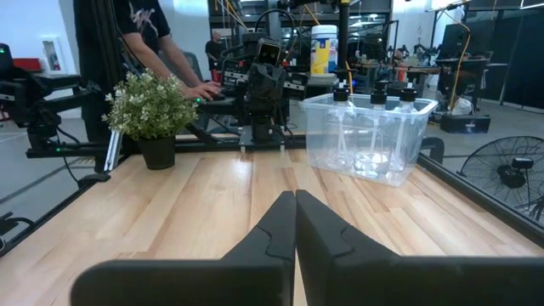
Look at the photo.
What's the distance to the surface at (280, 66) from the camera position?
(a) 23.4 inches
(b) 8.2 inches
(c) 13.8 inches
(a)
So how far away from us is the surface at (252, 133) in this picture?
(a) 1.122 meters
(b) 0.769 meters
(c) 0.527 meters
(b)
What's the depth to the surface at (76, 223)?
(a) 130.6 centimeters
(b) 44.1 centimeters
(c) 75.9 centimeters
(b)
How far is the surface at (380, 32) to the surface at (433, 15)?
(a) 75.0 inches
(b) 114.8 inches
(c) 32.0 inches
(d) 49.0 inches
(c)
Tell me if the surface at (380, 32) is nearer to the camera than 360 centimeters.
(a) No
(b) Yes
(a)
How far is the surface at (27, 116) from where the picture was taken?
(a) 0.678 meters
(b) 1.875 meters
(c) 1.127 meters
(a)
